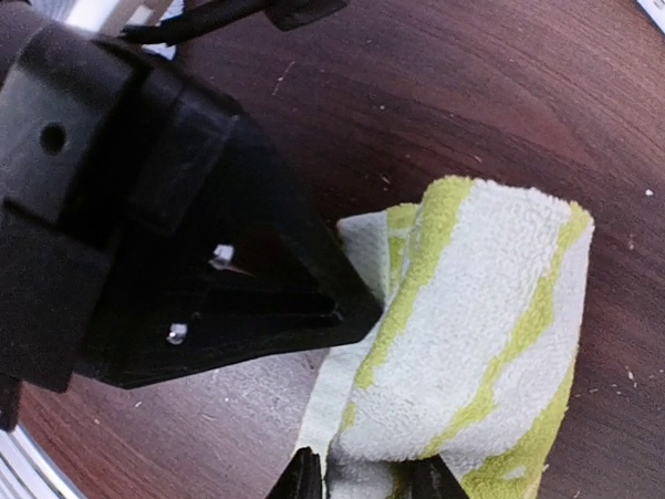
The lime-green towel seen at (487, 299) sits 6 cm from the gripper's fingertips.
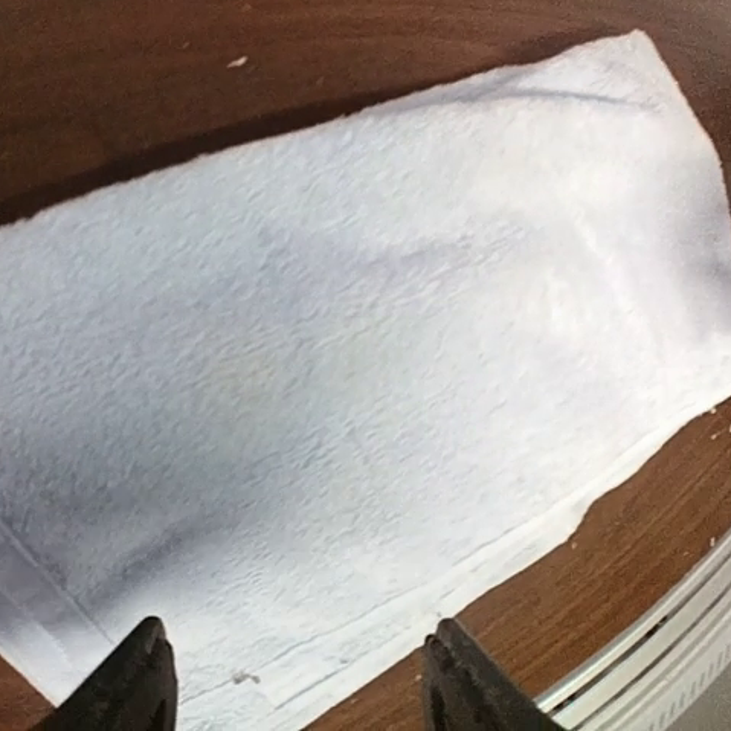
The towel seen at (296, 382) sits 7 cm from the gripper's fingertips.
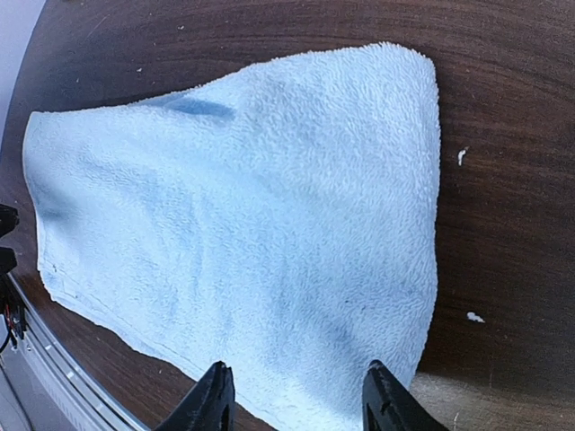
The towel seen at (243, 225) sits 7 cm from the gripper's fingertips.
